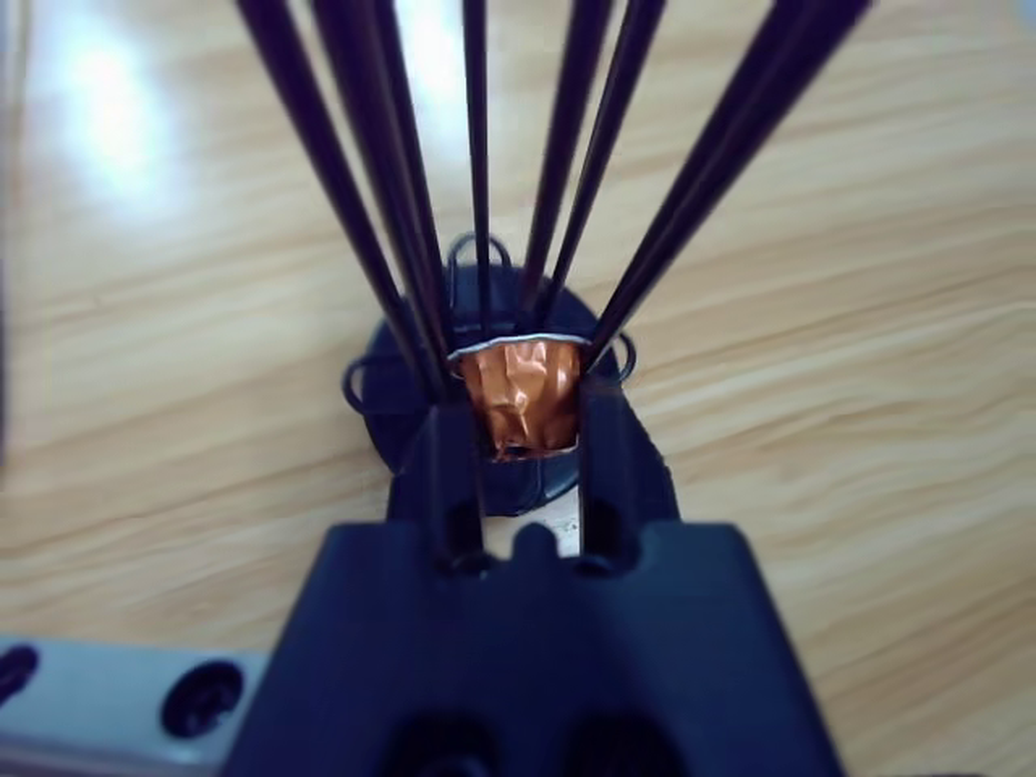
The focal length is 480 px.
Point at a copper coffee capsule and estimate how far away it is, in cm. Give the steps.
Location: (520, 379)
Edge pixels: (518, 338), (528, 457)
Size in pixels = √((528 − 518)² + (457 − 338)²) = 119 px
True size ≈ 2.6 cm
Distance from the camera = focal length × true size / size in pixels = 480 × 2.6 / 119 = 10.5 cm
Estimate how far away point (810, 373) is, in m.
0.227
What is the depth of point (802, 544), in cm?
21.1
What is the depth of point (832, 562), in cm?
21.1
